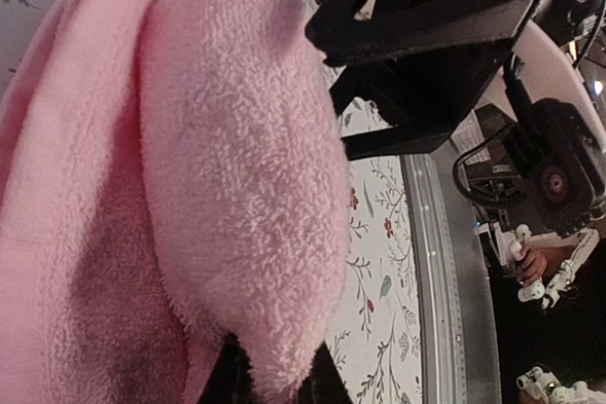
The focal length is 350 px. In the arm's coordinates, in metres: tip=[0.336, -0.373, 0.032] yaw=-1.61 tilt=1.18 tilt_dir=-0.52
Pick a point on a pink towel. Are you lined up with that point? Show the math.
Pink towel: pixel (158, 210)
Where the gripper would land if lowered straight down: (199, 340)
Gap right in the picture: about -0.038 m
Gap up in the picture: about 0.033 m
Picture right, in the arm's axes = (cos(yaw), sin(yaw)) = (cos(-1.61), sin(-1.61)) = (-0.039, -0.999)
Picture up, in the arm's axes = (-sin(yaw), cos(yaw)) = (0.999, -0.039)
Move = gap right * picture right + gap up * picture up = -0.038 * (-0.039, -0.999) + 0.033 * (0.999, -0.039) = (0.034, 0.037) m
New position = tip + move = (0.336, -0.373) + (0.034, 0.037) = (0.370, -0.336) m
Distance to move = sqrt(0.034^2 + 0.037^2) = 0.050 m
Lined up (within 0.02 m)? 0.050 >= 0.02, so no
